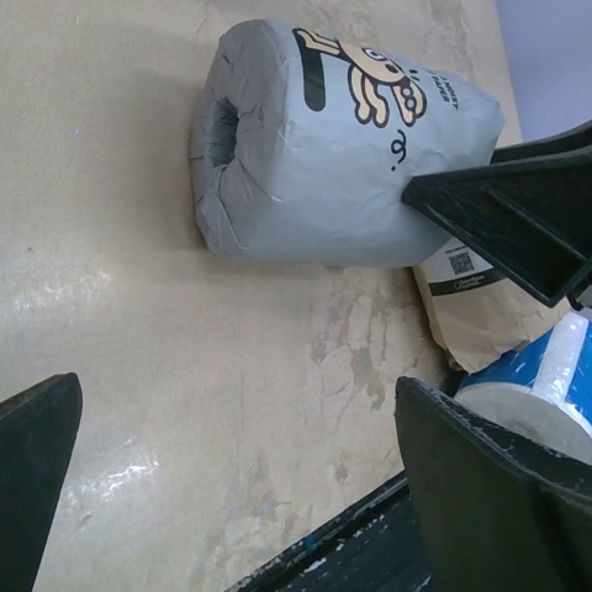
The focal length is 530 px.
Operator: is the blue printed roll at [544, 391] right of your jaws? True or false?
Robot: true
Operator: Which horizontal direction in the frame leads the grey-wrapped paper towel roll at [326, 120] to the blue printed roll at [544, 391]?
Robot: right
Operator: Would a 20cm advance of the gripper leave its fingertips short of the spot where they're even with the grey-wrapped paper towel roll at [326, 120]? True or false?
Robot: false
Operator: If the grey-wrapped paper towel roll at [326, 120] stays put, does the blue printed roll at [544, 391] need a nudge closer to the camera or farther from the camera to meet it?
Robot: closer
Operator: Direction in the image for moving the blue printed roll at [544, 391] to the grey-wrapped paper towel roll at [326, 120]? Answer up or down.
Robot: up
